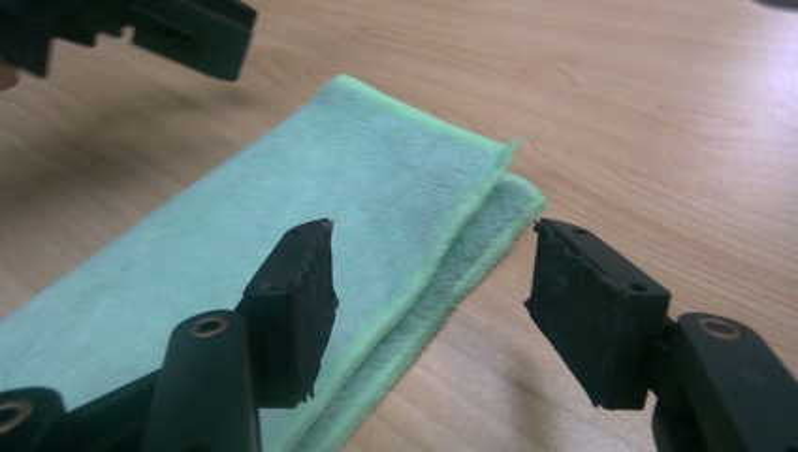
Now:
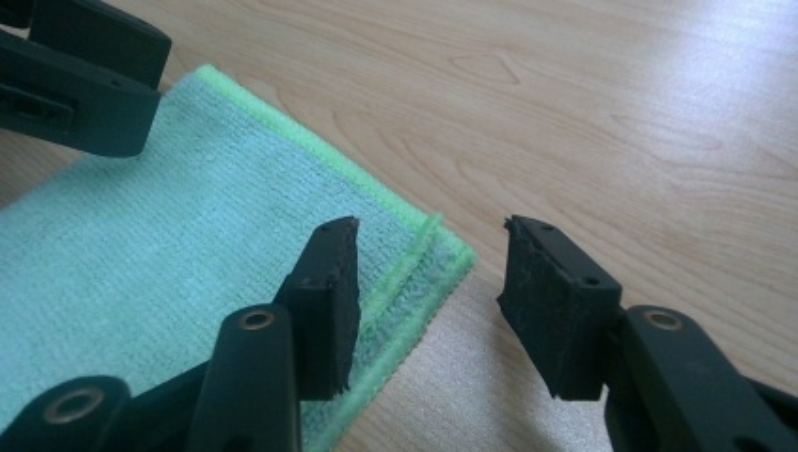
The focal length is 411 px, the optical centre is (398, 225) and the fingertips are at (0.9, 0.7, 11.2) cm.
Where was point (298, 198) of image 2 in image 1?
[415, 156]
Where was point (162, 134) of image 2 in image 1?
[312, 123]
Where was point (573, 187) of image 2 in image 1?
[624, 155]
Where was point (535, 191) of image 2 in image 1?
[594, 158]
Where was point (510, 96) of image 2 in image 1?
[572, 95]
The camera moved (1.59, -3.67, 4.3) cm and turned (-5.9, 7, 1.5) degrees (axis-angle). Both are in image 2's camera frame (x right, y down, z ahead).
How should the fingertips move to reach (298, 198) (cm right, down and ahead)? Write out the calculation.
In image 1: (415, 156)
Lens distortion: small
Corrected for the turn = (415, 156) rotated by (5.9, -7, -1.5) degrees = (362, 111)
Disparity in y = 111 − 198 = -87 px
Pixels from centre = 111 − 225 = -114 px
Depth = (focal length × move down − pixels from centre × move ahead) / disparity = (411 × (-3.67) − (-114) × 4.3) / (-87) = (-1508.37 − (-490.2)) / (-87) = -1018.17 / (-87) = 11.7 cm
Right of the camera = (x − centre x) × depth / focal length = (298 − 398) × 11.7 / 411 = -2.8 cm
Down from the camera = (y − centre y) × depth / focal length = (198 − 225) × 11.7 / 411 = -0.8 cm
From the fingertips = (right, down, depth) − fingertips = (-2.8, -0.8, 11.7) − (0.9, 0.7, 11.2) = (-3.7, -1.5, 0.5) cm
Between the fingers? maybe
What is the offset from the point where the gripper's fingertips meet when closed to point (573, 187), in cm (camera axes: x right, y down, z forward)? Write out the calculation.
In image 1: (624, 155)
Lens distortion: small
Corrected for the turn = (624, 155) rotated by (5.9, -7, -1.5) degrees = (564, 111)
Disparity in y = 111 − 187 = -76 px
Pixels from centre = 111 − 225 = -114 px
Depth = (focal length × move down − pixels from centre × move ahead) / disparity = (411 × (-3.67) − (-114) × 4.3) / (-76) = (-1508.37 − (-490.2)) / (-76) = -1018.17 / (-76) = 13.4 cm
Right of the camera = (x − centre x) × depth / focal length = (573 − 398) × 13.4 / 411 = 5.7 cm
Down from the camera = (y − centre y) × depth / focal length = (187 − 225) × 13.4 / 411 = -1.2 cm
From the fingertips = (right, down, depth) − fingertips = (5.7, -1.2, 13.4) − (0.9, 0.7, 11.2) = (4.8, -1.9, 2.2) cm
Between the fingers? no
